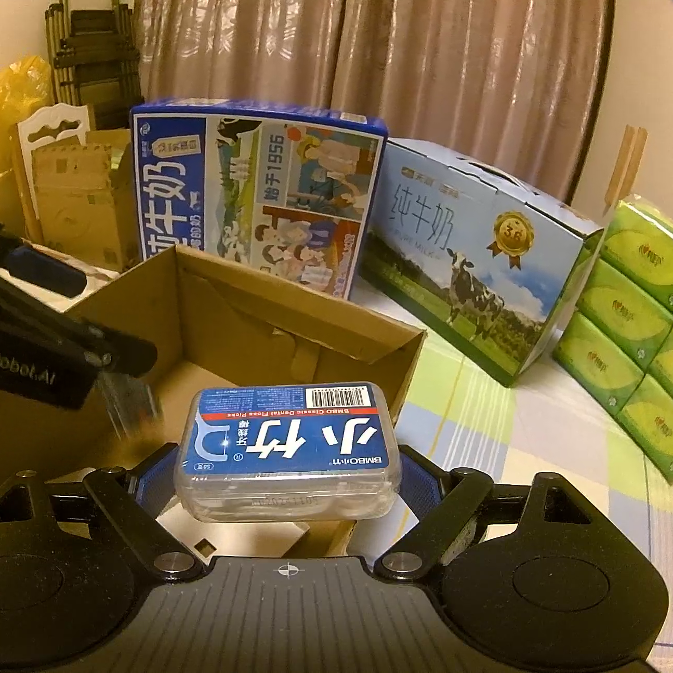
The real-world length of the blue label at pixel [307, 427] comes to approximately 6.6 cm.
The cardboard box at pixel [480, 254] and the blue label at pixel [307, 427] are 34.2 cm apart.
